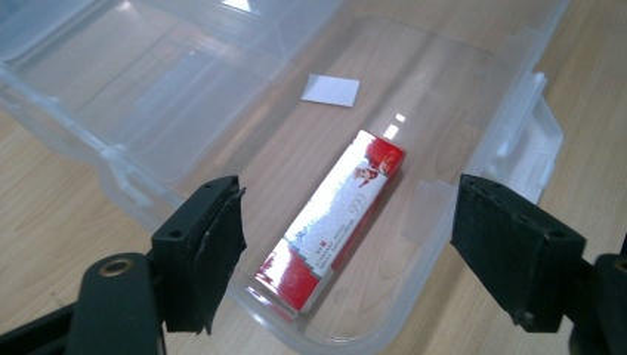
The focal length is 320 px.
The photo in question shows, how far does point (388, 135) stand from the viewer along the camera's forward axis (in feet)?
0.95

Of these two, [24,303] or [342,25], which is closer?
[24,303]

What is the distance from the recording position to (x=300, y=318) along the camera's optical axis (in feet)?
0.75

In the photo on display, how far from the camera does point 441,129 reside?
0.29 m

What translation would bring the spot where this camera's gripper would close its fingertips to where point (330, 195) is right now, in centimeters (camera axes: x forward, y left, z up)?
(12.5, -0.3, -0.6)

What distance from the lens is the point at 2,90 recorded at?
1.234 ft

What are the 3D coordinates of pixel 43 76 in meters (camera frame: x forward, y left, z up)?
(0.381, 0.323, 0.122)

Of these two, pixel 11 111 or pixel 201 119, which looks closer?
pixel 201 119

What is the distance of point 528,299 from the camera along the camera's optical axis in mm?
70

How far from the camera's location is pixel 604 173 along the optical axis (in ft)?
0.83

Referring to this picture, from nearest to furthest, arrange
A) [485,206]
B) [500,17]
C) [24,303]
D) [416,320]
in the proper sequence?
[485,206] < [416,320] < [24,303] < [500,17]

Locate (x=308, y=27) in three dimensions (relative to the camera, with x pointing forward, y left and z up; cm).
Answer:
(36.8, 0.6, 17.3)

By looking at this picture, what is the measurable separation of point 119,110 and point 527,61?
0.42m

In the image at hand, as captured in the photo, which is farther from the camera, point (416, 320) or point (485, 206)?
point (416, 320)

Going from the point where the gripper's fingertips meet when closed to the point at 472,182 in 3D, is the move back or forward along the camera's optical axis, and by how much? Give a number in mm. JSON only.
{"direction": "back", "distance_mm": 22}

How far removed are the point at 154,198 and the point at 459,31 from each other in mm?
350

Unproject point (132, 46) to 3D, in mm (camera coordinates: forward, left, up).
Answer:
(388, 221, 160)

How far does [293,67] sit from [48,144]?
0.27 metres

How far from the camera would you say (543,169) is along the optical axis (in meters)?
0.20

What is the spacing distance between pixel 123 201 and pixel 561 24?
0.47m

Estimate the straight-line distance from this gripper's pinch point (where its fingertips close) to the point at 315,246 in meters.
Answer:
0.12

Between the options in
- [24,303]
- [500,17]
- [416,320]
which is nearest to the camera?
[416,320]

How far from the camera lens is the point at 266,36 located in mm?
368

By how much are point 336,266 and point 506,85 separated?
23.7cm

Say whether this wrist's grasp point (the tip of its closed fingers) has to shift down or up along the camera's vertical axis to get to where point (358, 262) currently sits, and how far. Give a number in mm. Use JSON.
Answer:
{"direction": "down", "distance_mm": 56}

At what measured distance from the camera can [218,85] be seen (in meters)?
0.34

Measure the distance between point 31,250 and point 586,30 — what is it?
0.56m
